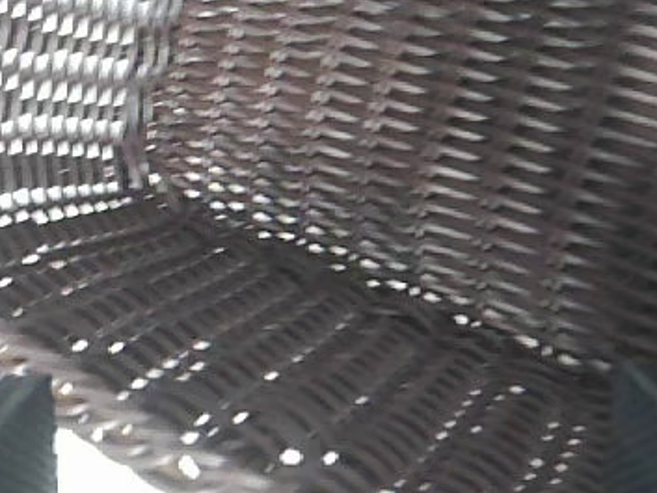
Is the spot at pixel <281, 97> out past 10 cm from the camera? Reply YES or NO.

YES

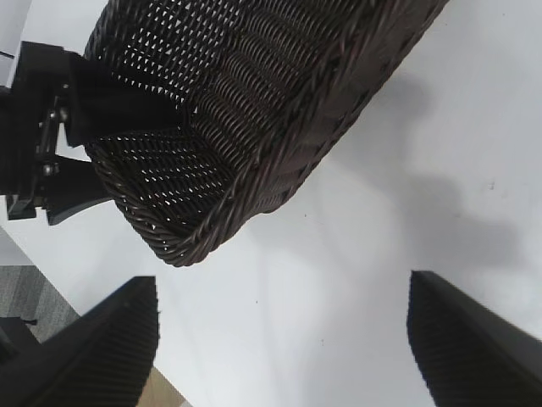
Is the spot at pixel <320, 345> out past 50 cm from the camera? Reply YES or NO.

NO

